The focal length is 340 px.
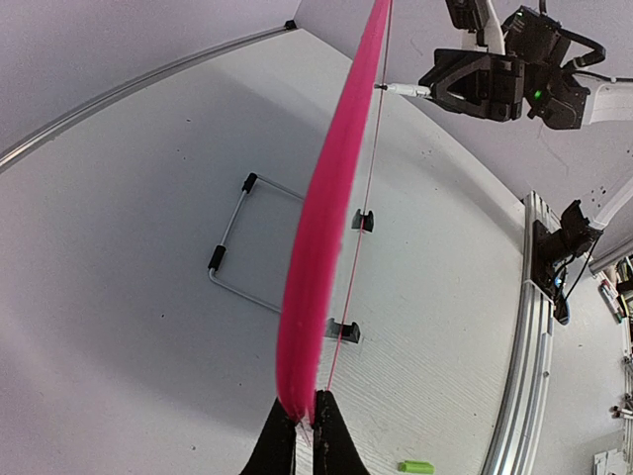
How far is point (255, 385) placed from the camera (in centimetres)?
30.0

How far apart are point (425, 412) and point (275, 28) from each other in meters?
0.826

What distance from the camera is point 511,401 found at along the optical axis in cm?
38.9

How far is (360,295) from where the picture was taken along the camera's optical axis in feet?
1.305

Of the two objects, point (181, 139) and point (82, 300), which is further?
point (181, 139)

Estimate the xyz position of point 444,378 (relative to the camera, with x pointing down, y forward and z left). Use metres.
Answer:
(0.188, 0.380, -0.175)

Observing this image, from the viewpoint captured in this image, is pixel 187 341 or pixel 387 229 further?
pixel 387 229

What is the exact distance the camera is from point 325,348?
34.4 cm

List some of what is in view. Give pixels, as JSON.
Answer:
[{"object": "wire stand", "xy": [216, 258]}]

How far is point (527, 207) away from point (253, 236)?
2.195ft

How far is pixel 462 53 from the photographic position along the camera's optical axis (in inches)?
10.80

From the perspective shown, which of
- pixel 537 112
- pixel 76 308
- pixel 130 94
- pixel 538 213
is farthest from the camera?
pixel 538 213

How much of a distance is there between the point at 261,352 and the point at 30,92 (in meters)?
0.426

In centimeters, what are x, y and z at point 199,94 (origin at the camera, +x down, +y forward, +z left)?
(-21.5, 47.9, 17.1)

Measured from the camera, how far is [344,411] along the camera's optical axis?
1.035 ft

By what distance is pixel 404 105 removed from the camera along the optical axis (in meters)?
0.702

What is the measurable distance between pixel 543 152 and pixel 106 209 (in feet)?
2.800

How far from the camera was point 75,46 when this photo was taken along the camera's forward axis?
31.9 cm
